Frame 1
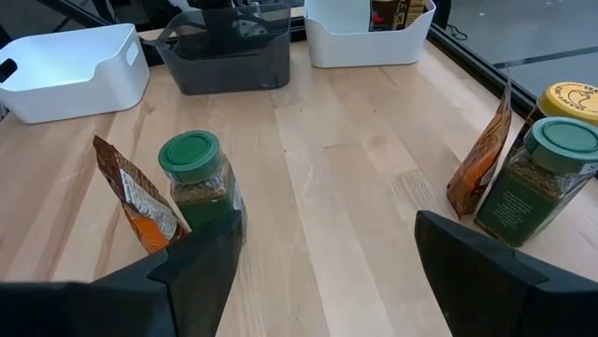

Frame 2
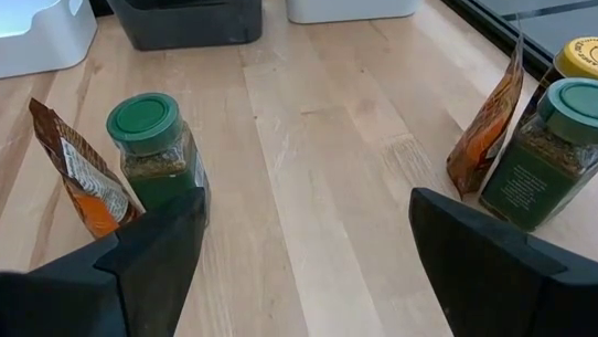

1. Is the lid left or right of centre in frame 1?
left
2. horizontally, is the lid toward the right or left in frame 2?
right
